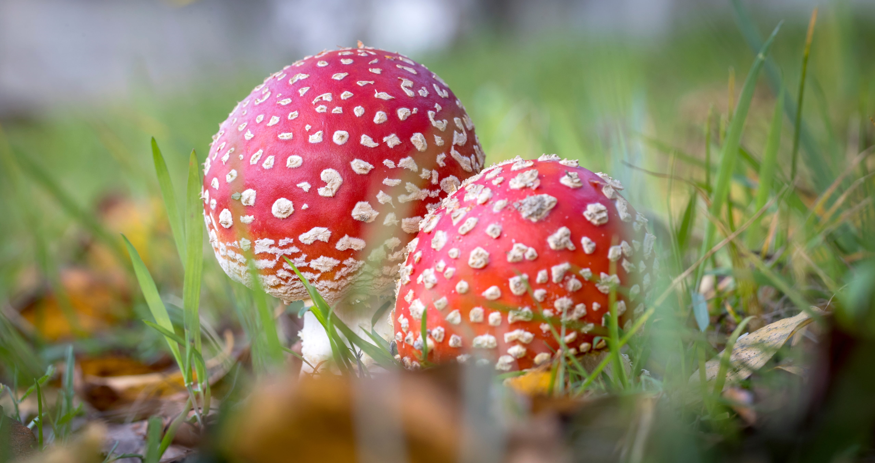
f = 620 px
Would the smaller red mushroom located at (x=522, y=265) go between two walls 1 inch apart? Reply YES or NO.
NO

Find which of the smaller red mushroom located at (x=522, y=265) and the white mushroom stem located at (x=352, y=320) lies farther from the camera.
The white mushroom stem

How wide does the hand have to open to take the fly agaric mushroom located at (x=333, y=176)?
2.8 inches

